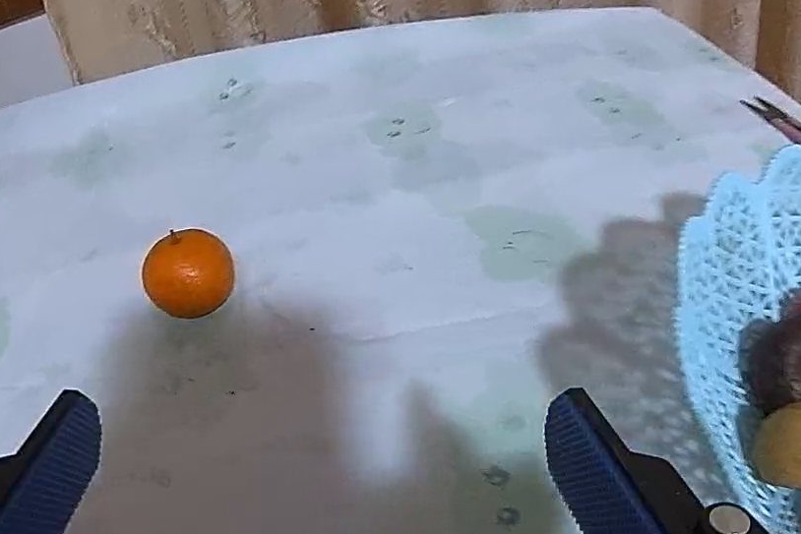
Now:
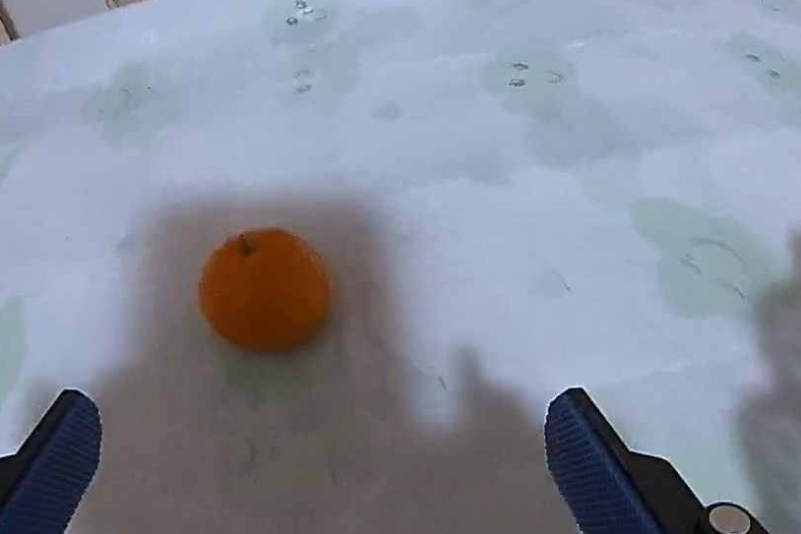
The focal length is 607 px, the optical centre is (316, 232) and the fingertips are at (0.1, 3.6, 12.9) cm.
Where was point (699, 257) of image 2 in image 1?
[518, 242]
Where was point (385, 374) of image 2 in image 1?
[272, 327]
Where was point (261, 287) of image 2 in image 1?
[185, 267]
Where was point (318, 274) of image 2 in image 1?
[226, 258]
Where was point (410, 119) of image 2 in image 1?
[309, 163]
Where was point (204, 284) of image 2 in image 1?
[145, 268]
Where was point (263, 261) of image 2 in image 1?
[187, 248]
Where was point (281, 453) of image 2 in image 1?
[196, 379]
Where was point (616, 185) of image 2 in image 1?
[459, 198]
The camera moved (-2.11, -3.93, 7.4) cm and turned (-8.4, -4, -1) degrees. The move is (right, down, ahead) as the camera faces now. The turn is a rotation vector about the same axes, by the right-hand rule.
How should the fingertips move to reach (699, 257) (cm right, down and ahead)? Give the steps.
In image 1: (518, 242)
Lens distortion: too large to triangulate
Depth by eye ≈ 17.3 cm
Right of the camera ≈ 12.8 cm
Down from the camera ≈ 0.8 cm
From the fingertips = (right, down, depth) - fingertips = (12.8, 0.8, 17.3) - (0.1, 3.6, 12.9) = (12.7, -2.8, 4.4) cm
Would the fingertips close on that exact spot? no
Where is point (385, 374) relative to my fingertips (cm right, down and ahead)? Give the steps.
In image 1: (272, 327)
Lens distortion: small
Corrected for the turn = (272, 327) rotated by (8.4, 4, 1) degrees = (314, 237)
Disparity in y = 237 - 374 = -137 px
Pixels from centre = 237 - 232 = 5 px
Depth = (focal length · move down - pixels from centre · move ahead) / disparity = (607 · (-3.93) - 5 · 7.4) / (-137) = (-2385.51 - 37) / (-137) = -2422.51 / (-137) = 17.7 cm
Right of the camera = (x - centre x) · depth / focal length = (385 - 316) · 17.7 / 607 = 2.0 cm
Down from the camera = (y - centre y) · depth / focal length = (374 - 232) · 17.7 / 607 = 4.1 cm
From the fingertips = (right, down, depth) - fingertips = (2.0, 4.1, 17.7) - (0.1, 3.6, 12.9) = (1.9, 0.5, 4.8) cm
Would the fingertips close on that exact spot? no
